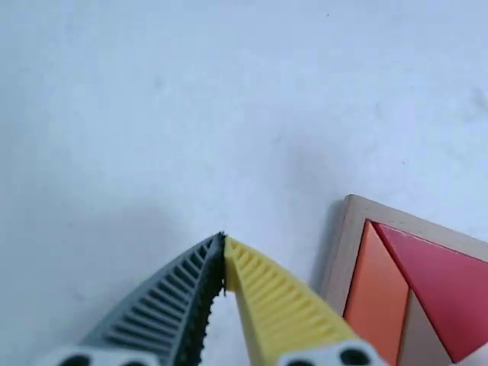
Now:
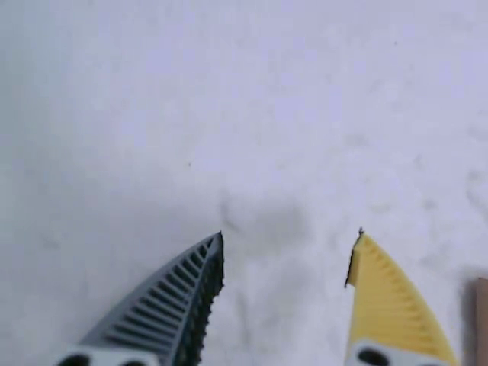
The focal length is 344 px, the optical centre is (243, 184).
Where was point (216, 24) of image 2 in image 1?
[256, 122]
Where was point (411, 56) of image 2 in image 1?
[414, 175]
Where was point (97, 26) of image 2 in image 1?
[156, 106]
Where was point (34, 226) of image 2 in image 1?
[62, 275]
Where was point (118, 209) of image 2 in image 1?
[145, 269]
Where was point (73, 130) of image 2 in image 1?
[117, 191]
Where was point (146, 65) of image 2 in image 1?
[192, 145]
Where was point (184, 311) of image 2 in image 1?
on the gripper
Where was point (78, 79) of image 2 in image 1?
[131, 147]
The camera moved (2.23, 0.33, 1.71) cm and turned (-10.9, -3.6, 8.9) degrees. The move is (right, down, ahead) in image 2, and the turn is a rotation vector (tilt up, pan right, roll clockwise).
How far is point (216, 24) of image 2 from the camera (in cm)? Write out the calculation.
Same point in image 1: (256, 122)
Lens distortion: small
With the camera's turn undone = (256, 122) rotated by (10.9, 3.6, -8.9) degrees = (263, 48)
Parallax in x = 263 - 216 = 47 px
Pixels from centre = 263 - 243 = 20 px
Depth = (focal length * move right - pixels from centre * move ahead) / parallax = (344 * 2.23 - 20 * 1.71) / 47 = (767.12 - 34.2) / 47 = 732.92 / 47 = 15.6 cm
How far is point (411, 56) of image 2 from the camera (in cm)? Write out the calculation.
Same point in image 1: (414, 175)
Lens distortion: small
With the camera's turn undone = (414, 175) rotated by (10.9, 3.6, -8.9) degrees = (439, 77)
Parallax in x = 439 - 411 = 28 px
Pixels from centre = 439 - 243 = 196 px
Depth = (focal length * move right - pixels from centre * move ahead) / parallax = (344 * 2.23 - 196 * 1.71) / 28 = (767.12 - 335.16) / 28 = 431.96 / 28 = 15.4 cm
